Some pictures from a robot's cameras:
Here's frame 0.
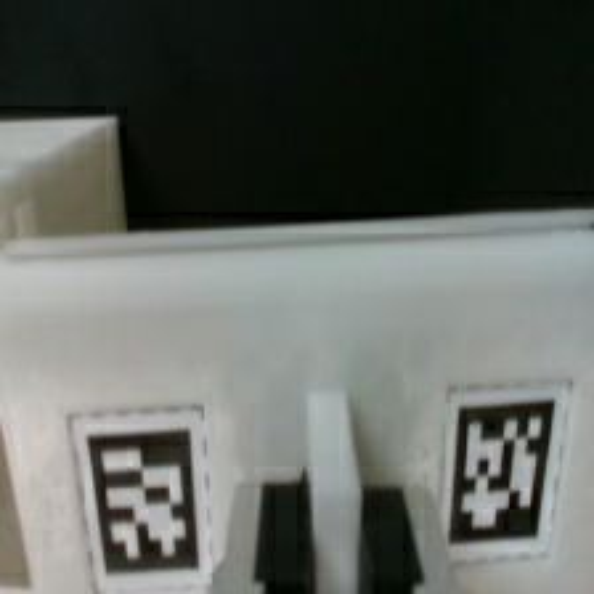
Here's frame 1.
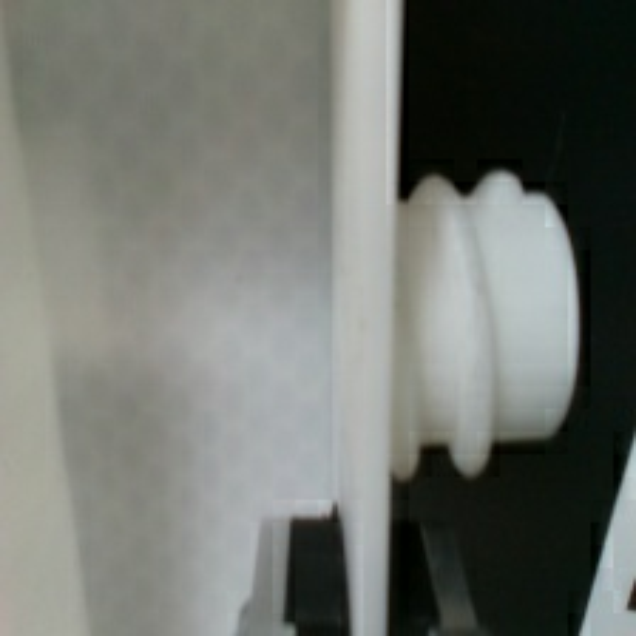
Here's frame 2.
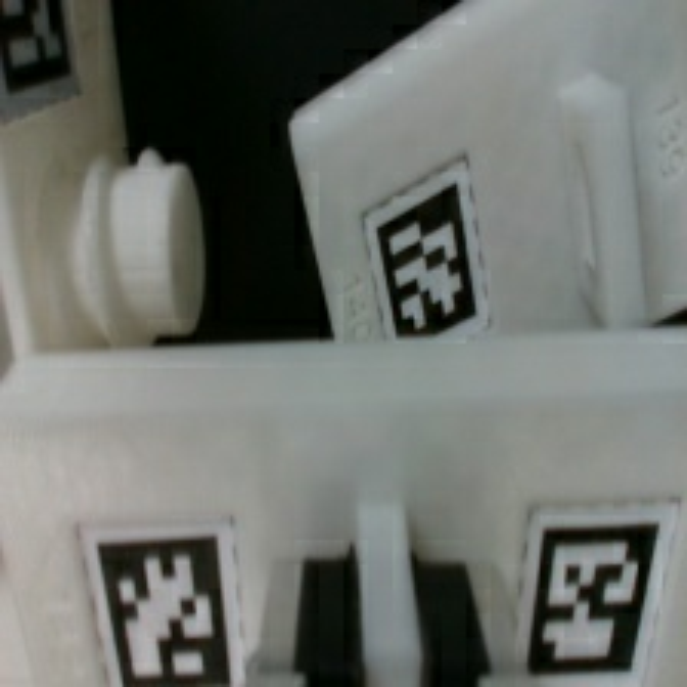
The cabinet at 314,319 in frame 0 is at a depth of ten centimetres.
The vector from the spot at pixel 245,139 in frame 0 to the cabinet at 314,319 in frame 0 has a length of five centimetres.
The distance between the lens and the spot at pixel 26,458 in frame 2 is seven centimetres.
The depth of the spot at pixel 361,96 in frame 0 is thirteen centimetres.
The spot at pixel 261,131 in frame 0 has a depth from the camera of thirteen centimetres.
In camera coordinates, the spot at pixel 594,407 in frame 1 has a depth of eleven centimetres.
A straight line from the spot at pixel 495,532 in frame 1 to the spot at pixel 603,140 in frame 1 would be six centimetres long.
